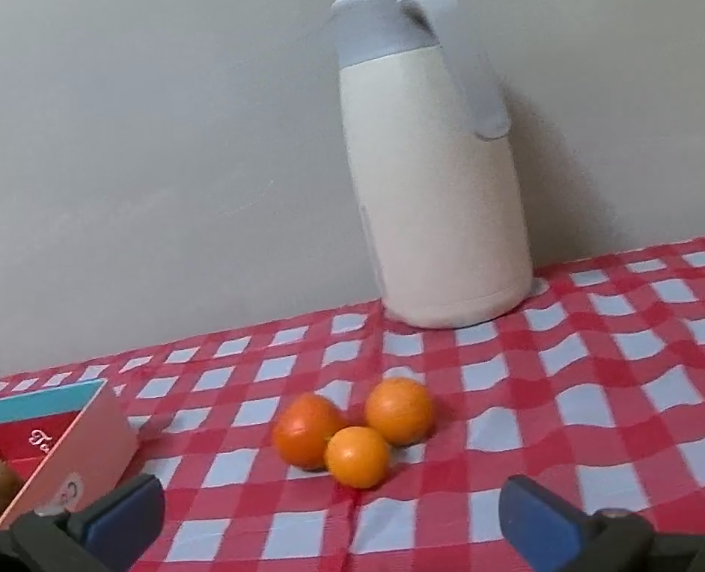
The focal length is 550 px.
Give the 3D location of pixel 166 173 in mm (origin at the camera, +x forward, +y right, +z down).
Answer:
(553, -192, -121)

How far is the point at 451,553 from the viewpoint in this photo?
0.721 feet

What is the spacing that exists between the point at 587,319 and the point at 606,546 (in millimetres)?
324

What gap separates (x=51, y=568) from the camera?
0.063 meters

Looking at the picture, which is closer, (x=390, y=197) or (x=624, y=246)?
(x=390, y=197)

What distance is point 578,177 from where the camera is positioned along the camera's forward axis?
50.6 centimetres

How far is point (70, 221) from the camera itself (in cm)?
58.3

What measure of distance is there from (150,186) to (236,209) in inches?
3.92

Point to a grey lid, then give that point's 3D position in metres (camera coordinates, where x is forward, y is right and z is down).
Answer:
[375,27], at (0.366, 0.017, -0.184)

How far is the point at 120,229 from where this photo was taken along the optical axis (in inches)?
22.81

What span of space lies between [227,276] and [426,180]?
27.6cm

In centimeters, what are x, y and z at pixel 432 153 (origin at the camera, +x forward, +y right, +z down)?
(38.2, 5.6, -9.3)

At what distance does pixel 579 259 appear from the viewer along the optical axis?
19.29 inches

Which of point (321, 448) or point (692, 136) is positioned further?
point (692, 136)

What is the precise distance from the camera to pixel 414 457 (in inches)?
11.45

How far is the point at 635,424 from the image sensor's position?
0.263 meters

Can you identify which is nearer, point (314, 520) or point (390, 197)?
point (314, 520)

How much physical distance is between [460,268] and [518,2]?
0.888 feet
